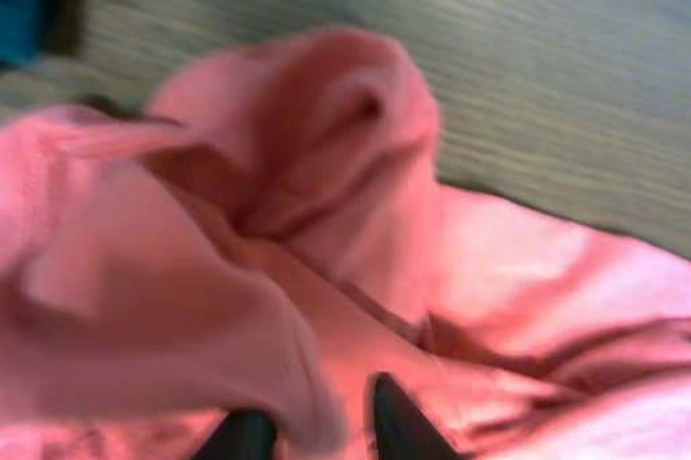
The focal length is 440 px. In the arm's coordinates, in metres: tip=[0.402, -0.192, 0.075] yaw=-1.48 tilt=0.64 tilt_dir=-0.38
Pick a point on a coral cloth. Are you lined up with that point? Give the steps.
Coral cloth: at (346, 282)
Spot straight below the gripper: (256, 345)
Error right in the picture: about 0.024 m
Error up in the picture: about 0.025 m
Picture right, in the arm's axes = (cos(yaw), sin(yaw)) = (cos(-1.48), sin(-1.48)) = (0.091, -0.996)
Picture up, in the arm's axes = (-sin(yaw), cos(yaw)) = (0.996, 0.091)
Move = error right * picture right + error up * picture up = 0.024 * (0.091, -0.996) + 0.025 * (0.996, 0.091) = (0.027, -0.022) m
Target = tip + move = (0.402, -0.192) + (0.027, -0.022) = (0.429, -0.214) m
Length of the move = sqrt(0.027^2 + (-0.022)^2) = 0.035 m
Lined up (within 0.02 m)? 0.035 >= 0.02, so no
